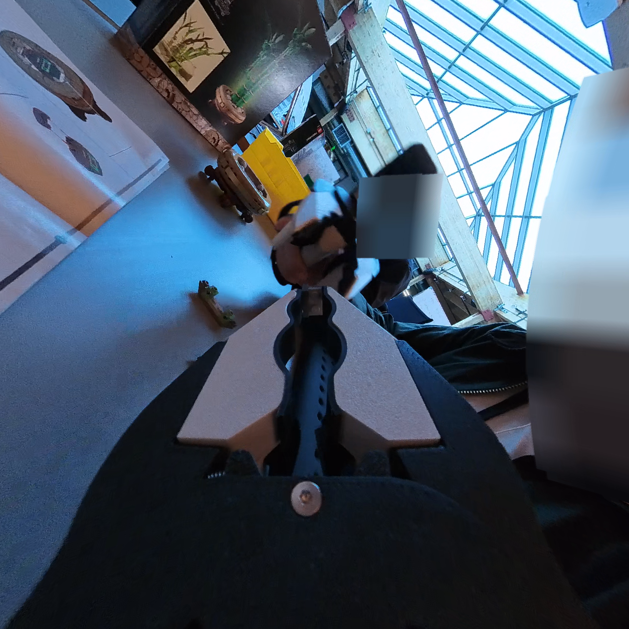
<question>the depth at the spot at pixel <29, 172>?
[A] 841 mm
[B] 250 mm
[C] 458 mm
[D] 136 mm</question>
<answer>[D]</answer>
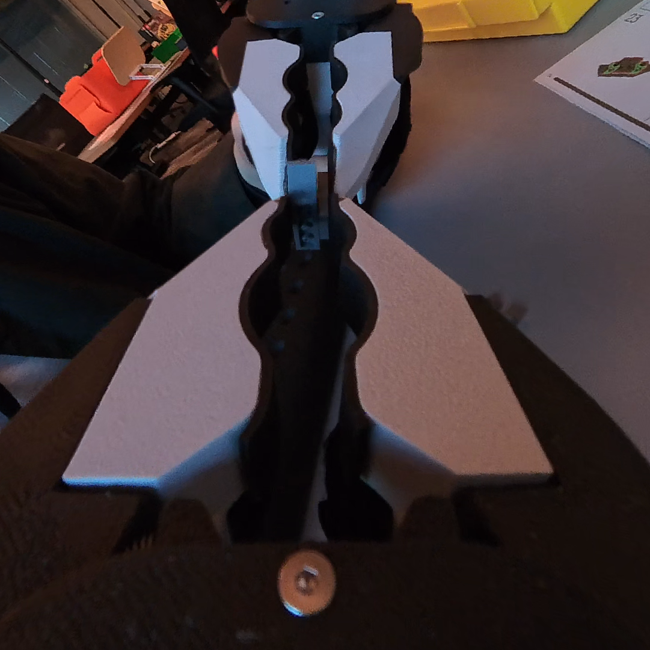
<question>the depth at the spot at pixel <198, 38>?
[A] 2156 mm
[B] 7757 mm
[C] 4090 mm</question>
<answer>[A]</answer>
